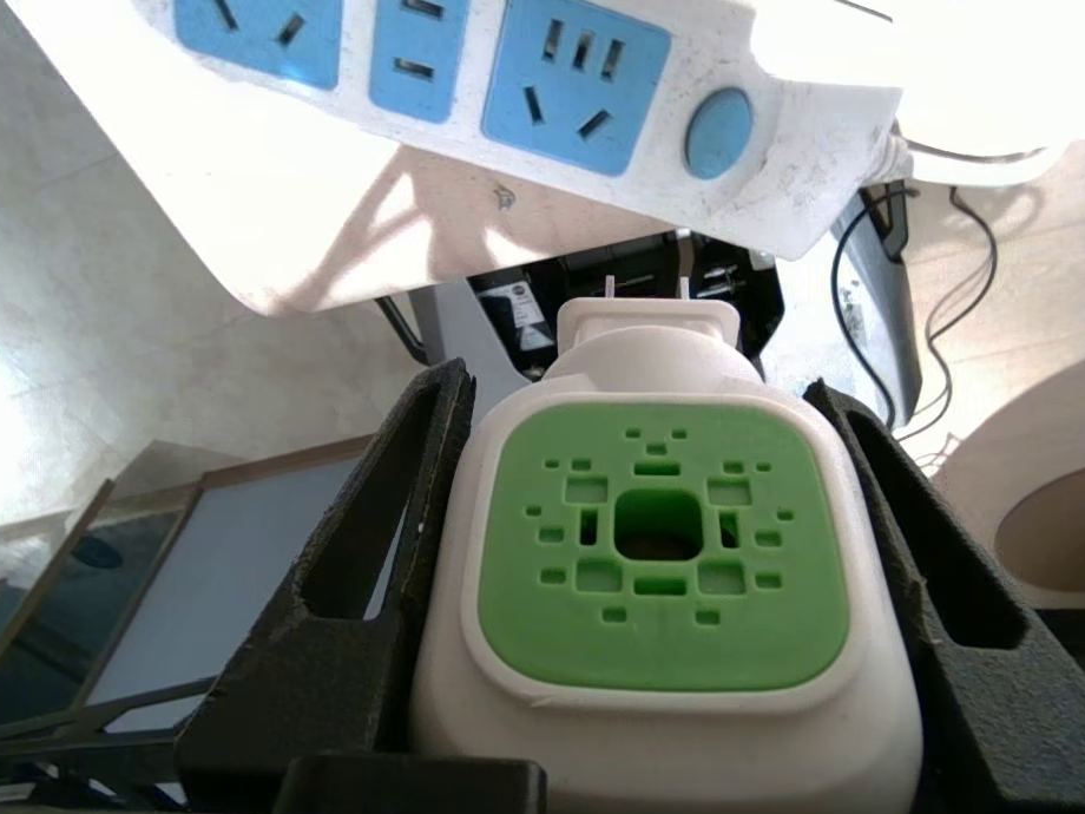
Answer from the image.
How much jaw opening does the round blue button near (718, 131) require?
About 1.5 centimeters.
